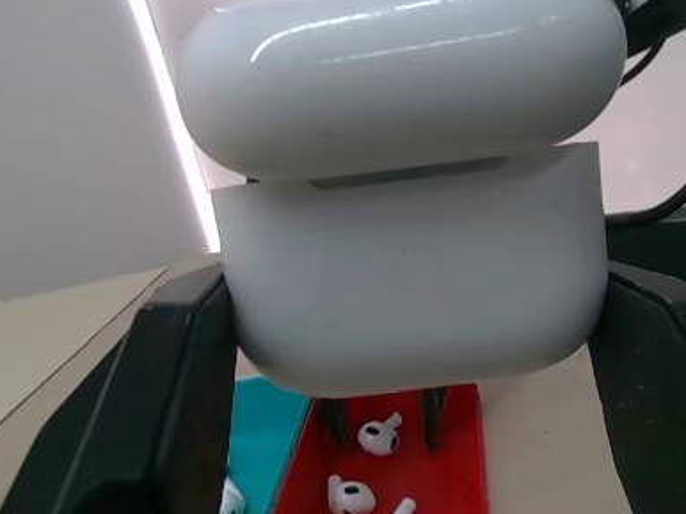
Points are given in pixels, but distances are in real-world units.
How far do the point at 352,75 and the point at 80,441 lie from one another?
45 mm

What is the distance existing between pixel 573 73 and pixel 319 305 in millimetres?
40

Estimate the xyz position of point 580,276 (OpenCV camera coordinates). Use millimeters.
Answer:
(29, 2, 85)

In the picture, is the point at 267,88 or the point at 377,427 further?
the point at 377,427

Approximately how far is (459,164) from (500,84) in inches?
0.49

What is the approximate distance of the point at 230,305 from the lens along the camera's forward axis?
93mm

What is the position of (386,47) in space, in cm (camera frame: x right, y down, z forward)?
(0.5, -2.2, 7.4)

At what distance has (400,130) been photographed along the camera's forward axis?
77mm

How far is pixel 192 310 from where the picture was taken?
0.082 meters

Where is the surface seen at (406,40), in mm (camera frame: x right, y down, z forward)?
(7, -23, 74)

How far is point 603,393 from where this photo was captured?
92mm

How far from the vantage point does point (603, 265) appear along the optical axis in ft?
0.287

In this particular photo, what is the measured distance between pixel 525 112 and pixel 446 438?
0.259 m

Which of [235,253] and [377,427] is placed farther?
[377,427]

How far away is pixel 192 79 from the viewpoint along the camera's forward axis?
0.251 ft

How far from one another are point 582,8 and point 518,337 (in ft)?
0.128

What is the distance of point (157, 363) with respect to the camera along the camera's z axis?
72mm

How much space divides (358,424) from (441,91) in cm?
28.4

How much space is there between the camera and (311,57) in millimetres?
74

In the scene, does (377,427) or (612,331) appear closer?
(612,331)

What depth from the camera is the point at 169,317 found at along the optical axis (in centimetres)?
8.0
